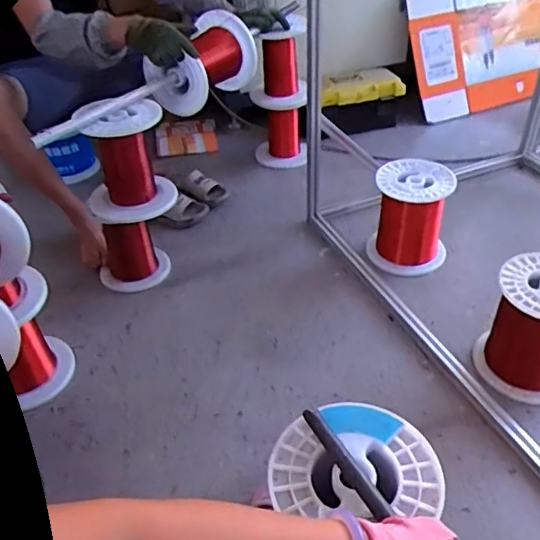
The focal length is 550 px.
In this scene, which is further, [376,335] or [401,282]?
[401,282]

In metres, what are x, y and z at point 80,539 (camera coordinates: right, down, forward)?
(-0.120, 0.171, 0.346)

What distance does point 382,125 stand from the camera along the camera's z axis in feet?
6.843

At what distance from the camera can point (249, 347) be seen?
1.289 metres

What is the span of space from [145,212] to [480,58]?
153.3 cm

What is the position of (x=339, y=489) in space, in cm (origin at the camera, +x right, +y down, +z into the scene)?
(6.9, 21.8, 54.3)

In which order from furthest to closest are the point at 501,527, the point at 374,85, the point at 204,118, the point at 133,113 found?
the point at 204,118, the point at 374,85, the point at 133,113, the point at 501,527

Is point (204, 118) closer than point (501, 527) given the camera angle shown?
No

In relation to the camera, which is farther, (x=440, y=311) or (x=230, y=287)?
(x=230, y=287)

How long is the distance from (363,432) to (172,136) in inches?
73.34

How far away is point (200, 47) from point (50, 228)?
694 millimetres

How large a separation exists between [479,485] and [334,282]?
608mm

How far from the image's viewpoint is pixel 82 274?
1.609 metres

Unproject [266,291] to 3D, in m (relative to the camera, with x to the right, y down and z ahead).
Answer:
(-0.008, 0.056, 1.424)

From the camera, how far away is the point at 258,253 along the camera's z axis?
59.17 inches

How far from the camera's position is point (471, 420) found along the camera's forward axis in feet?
3.587

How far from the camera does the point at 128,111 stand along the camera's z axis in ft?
4.152

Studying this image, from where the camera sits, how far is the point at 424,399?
1125 mm

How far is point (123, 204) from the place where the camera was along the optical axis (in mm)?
1372

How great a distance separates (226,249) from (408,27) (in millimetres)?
1170

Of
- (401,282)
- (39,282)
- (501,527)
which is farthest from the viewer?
(401,282)

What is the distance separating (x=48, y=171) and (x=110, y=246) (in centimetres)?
26.5

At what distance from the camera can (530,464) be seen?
1020 mm
